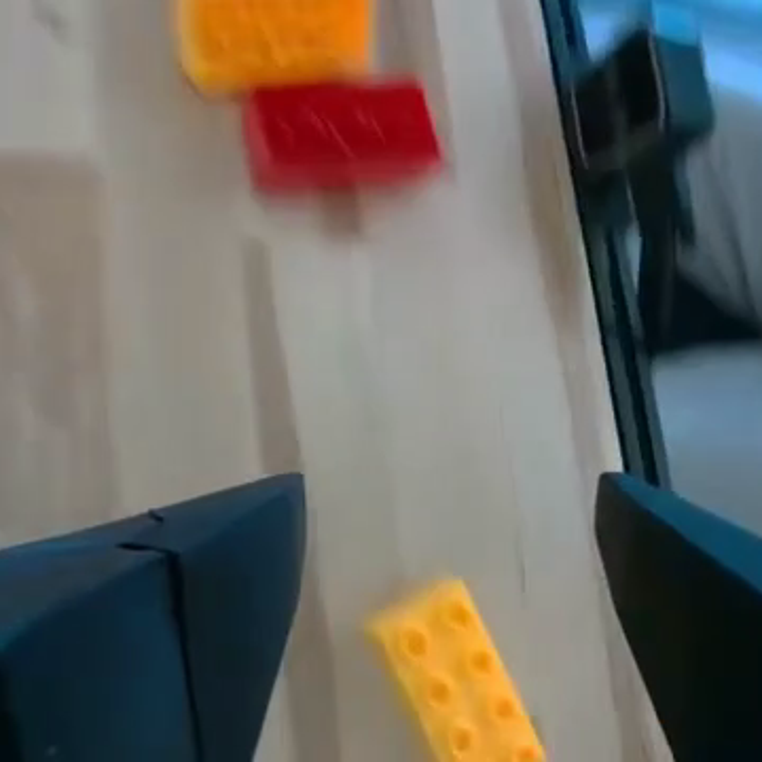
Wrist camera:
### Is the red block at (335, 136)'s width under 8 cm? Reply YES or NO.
YES

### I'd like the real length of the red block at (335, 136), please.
I'd say 6.5 cm.

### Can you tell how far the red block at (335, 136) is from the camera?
I'd estimate 22.8 cm.

